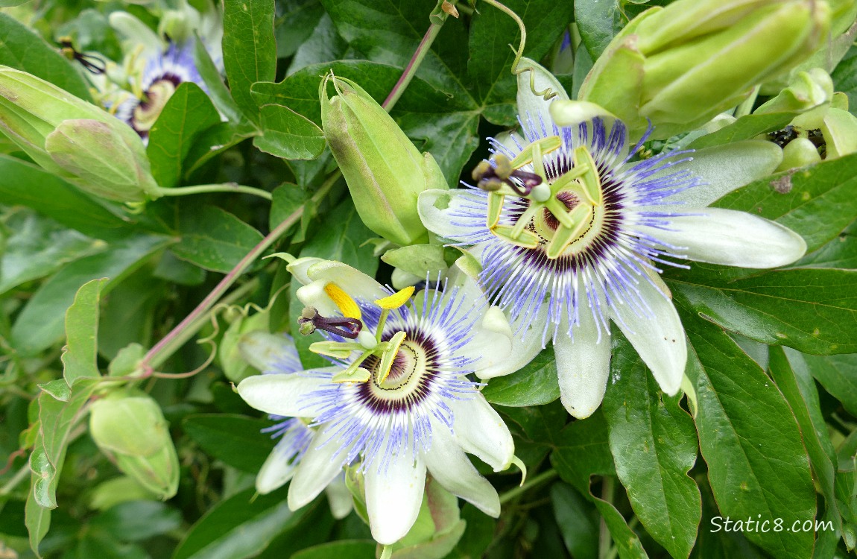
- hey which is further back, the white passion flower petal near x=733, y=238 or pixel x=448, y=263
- Of the pair the white passion flower petal near x=733, y=238 and pixel x=448, y=263, the one farther out is pixel x=448, y=263.
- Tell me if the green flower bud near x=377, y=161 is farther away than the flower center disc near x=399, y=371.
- No.
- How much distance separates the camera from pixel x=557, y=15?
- Along the camera's viewing axis, pixel x=557, y=15 is 19.7 cm out.
